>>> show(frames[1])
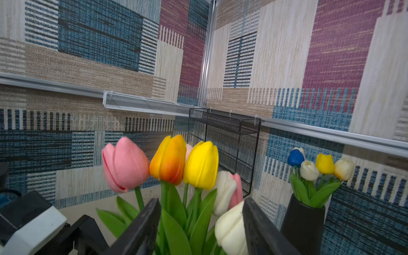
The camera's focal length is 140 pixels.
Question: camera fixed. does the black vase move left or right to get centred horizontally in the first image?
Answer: Left

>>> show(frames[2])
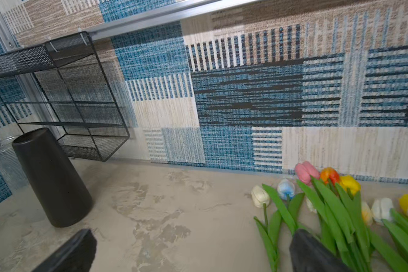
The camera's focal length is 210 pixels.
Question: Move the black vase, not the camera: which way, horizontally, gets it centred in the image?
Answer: Right

